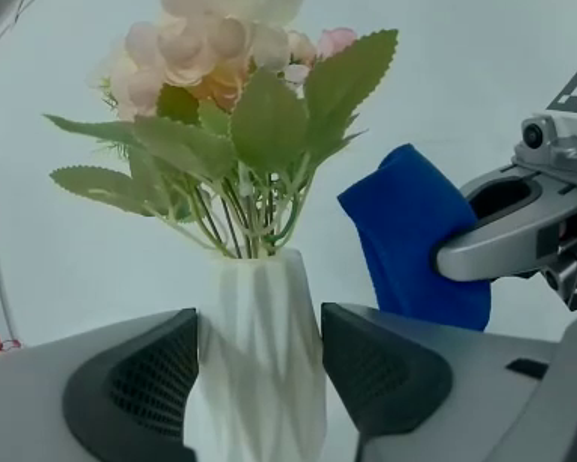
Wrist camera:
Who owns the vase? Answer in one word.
Unknown
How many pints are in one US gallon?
Eight pints
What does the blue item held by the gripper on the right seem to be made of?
Soft fabric
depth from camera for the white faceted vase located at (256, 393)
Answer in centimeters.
9.0 cm
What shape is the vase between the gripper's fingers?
It is a tall, upright vase that gets narrower toward the top.
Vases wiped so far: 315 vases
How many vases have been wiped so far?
So far, 315 vases have been wiped.
